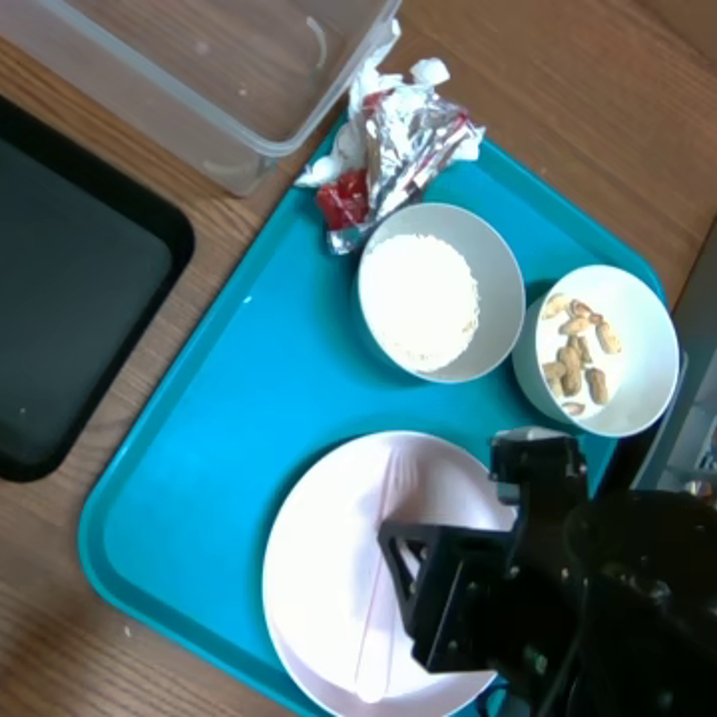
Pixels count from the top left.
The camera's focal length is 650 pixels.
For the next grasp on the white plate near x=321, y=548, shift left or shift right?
right

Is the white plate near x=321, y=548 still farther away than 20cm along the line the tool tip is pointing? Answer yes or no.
yes

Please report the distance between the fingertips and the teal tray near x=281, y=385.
about 13.4in

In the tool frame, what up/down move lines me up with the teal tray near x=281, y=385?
5.3in down

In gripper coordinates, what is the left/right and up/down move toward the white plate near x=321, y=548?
1.1in right; 8.7in down

